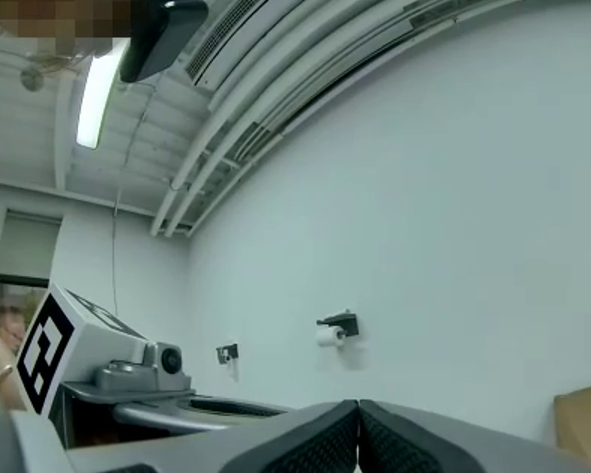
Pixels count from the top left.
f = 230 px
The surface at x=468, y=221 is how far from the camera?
roughly 69.5 cm
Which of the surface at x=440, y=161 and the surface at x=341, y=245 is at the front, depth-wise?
the surface at x=440, y=161
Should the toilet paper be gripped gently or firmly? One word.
Gently
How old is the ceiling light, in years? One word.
Unknown
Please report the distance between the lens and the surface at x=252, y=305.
roughly 158.5 cm
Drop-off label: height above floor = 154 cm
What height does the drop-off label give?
154 cm above the floor
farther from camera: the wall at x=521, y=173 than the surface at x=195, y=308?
no
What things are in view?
A gripper, a white box with a black and white marker, toilet paper holders on a pale wall, ceiling pipes, a light and part of a person are in view.
